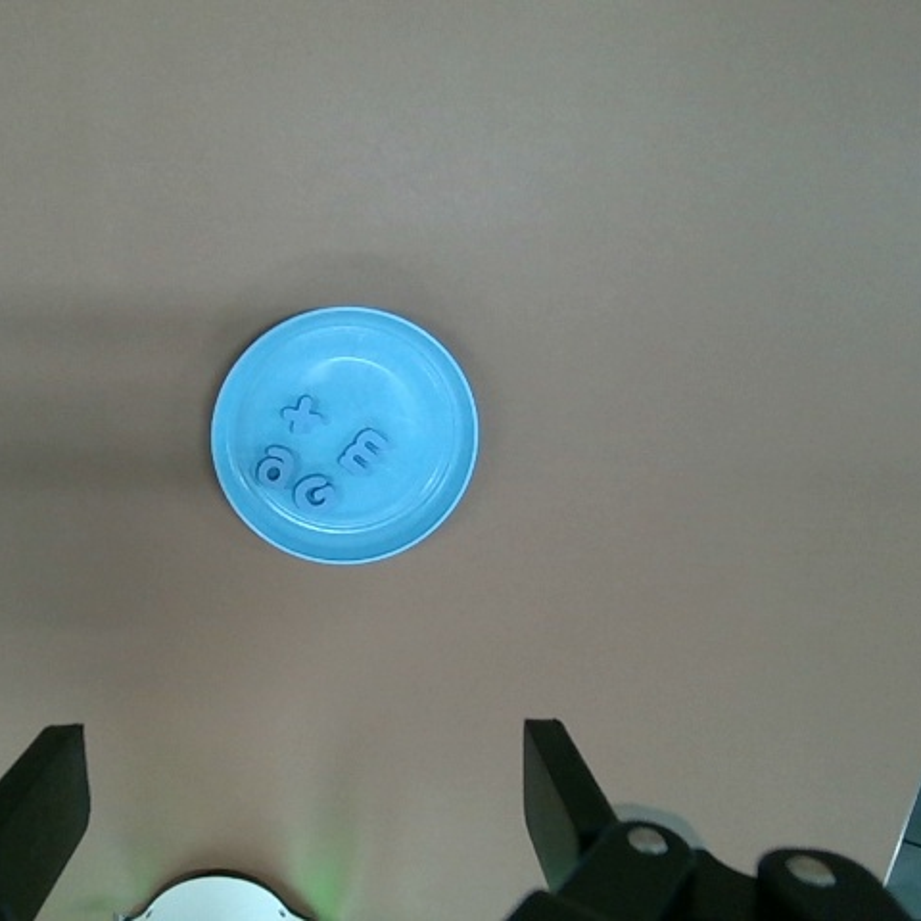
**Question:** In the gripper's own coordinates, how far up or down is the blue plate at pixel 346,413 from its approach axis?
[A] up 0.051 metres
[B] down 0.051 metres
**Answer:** A

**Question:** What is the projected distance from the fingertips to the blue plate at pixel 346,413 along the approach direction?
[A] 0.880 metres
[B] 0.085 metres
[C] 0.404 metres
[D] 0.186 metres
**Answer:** C

